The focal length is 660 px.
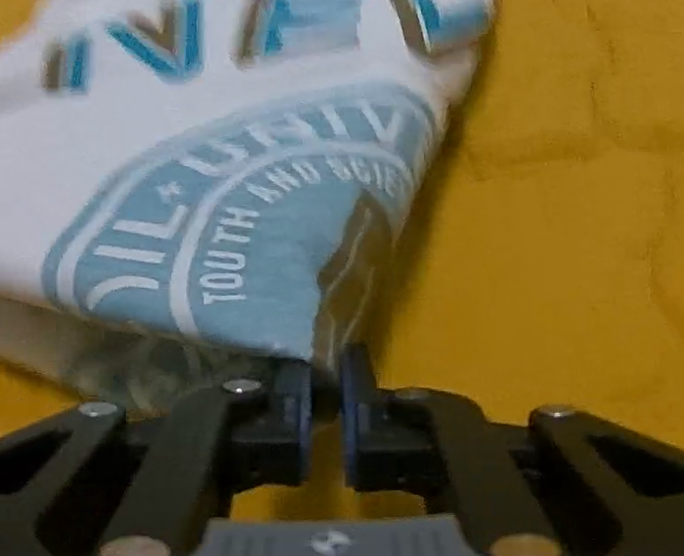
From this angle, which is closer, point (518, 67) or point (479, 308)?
point (479, 308)

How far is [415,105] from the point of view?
20.2cm

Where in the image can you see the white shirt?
(180, 158)

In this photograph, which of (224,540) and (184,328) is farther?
(184,328)

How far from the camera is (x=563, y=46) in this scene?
0.293 m

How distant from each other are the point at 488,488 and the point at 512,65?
0.251 meters

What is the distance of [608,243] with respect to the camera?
21.8 centimetres

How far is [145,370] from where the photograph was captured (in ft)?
0.552

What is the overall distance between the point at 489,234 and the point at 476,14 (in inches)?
4.08

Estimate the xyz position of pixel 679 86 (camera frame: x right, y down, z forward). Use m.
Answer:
(0.154, -0.084, 0.265)

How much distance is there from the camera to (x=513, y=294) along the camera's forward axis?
210 mm

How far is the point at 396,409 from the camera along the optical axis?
0.104m

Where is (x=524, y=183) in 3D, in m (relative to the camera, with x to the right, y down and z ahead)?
(0.068, -0.034, 0.240)

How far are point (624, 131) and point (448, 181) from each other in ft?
0.265

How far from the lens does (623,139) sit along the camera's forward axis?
9.77 inches

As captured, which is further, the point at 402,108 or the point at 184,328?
the point at 402,108

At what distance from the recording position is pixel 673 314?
19.7 cm

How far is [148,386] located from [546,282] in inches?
5.05
